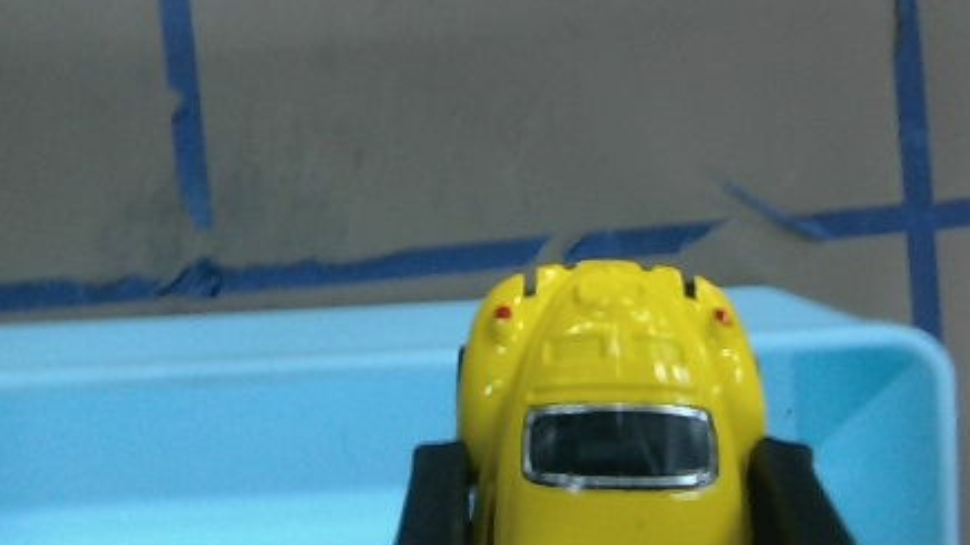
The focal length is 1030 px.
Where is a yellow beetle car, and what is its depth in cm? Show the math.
Location: (608, 377)
Opposite edges: (472, 463), (746, 463)
Apparent span = 746 - 472 = 274 px
Real span ~ 3.9 cm
Distance = focal length * real span / apparent span = 1030 * 3.9 / 274 = 14.7 cm
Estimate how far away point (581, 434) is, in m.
0.139
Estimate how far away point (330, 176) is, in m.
0.339
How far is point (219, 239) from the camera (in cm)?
33.8
